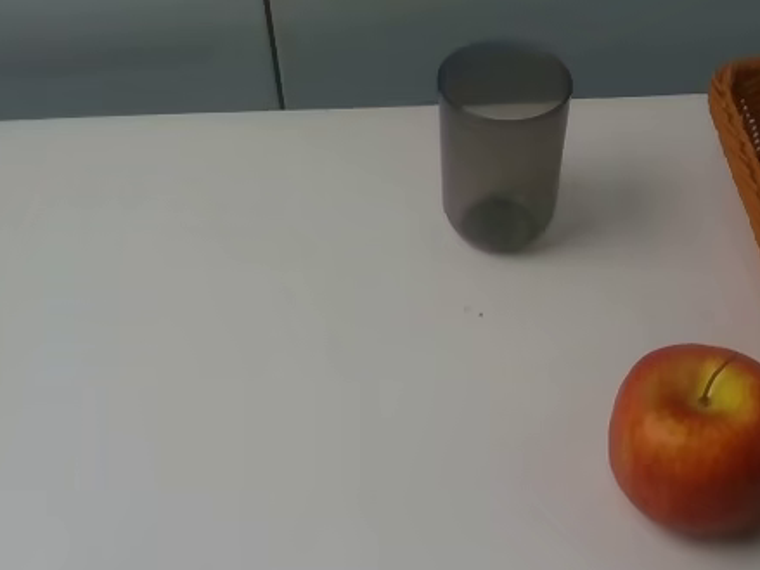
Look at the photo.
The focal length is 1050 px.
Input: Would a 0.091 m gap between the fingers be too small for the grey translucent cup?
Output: no
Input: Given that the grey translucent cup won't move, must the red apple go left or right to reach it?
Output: left
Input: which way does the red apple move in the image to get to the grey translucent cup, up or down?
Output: up
